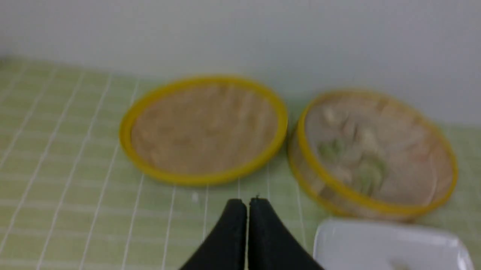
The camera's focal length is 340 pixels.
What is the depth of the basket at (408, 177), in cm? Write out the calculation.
Physical size ≈ 26.4 cm
Opposite edges: (288, 145), (456, 165)
Size in the image = √((456 - 288)² + (165 - 145)²) = 169 px
Distance = focal length · physical size / size in the image = 340 · 26.4 / 169 = 53.1 cm
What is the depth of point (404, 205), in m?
0.506
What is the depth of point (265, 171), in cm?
53.5
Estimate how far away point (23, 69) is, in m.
0.577
